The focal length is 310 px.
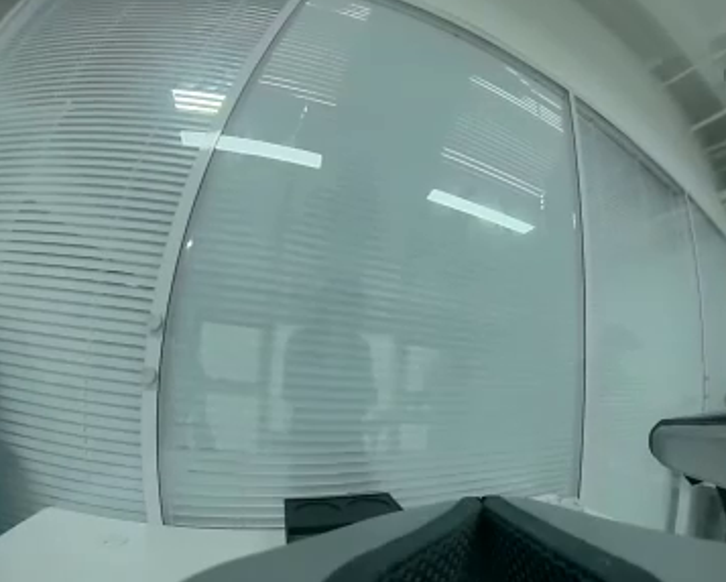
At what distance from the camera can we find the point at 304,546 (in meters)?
0.070

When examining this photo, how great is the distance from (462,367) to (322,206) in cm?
47.6

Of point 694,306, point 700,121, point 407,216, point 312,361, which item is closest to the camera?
point 312,361

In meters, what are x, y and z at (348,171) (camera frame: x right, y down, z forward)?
(-0.040, -0.274, 0.732)

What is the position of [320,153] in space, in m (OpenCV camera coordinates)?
(-0.107, -0.314, 0.730)

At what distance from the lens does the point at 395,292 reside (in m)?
0.682

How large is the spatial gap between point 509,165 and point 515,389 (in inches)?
26.07

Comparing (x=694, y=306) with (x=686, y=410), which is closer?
(x=686, y=410)

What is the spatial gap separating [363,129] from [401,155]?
0.116 metres

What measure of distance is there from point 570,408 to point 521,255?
0.470 m

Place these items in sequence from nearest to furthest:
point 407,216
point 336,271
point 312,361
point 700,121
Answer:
point 312,361 → point 336,271 → point 407,216 → point 700,121

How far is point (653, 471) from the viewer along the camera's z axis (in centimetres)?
68.7

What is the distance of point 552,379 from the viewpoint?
69.6 cm

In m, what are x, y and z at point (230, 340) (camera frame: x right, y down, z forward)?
(-0.255, 0.087, 0.601)

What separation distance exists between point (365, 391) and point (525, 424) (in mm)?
427

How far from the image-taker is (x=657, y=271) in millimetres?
934

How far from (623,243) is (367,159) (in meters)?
0.974

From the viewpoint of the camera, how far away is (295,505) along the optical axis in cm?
45.5

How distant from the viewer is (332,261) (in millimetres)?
675

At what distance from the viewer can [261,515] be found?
51.8cm

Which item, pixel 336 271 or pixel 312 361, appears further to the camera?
pixel 336 271

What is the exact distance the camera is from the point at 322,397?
603mm
